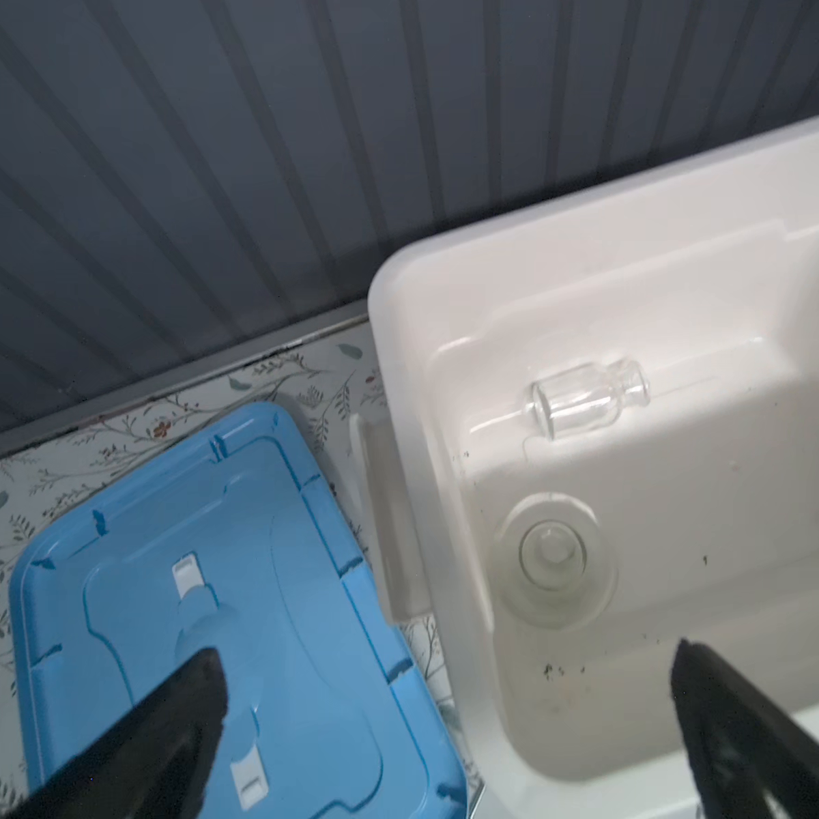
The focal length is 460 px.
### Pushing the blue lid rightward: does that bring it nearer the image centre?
yes

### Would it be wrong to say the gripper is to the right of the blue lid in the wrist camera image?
no

